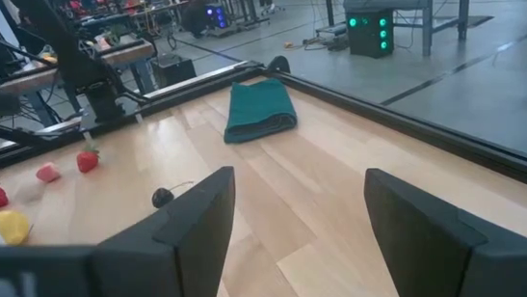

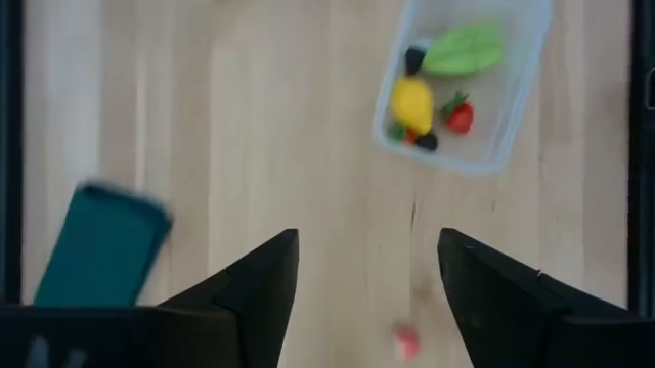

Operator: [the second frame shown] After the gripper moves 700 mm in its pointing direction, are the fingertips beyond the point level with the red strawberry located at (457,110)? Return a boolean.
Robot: True
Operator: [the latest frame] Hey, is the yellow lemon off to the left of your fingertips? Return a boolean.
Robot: False
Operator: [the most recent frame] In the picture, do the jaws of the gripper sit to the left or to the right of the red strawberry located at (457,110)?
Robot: left
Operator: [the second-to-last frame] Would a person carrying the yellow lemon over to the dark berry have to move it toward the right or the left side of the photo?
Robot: right
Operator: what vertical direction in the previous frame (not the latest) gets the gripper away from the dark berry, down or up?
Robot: up
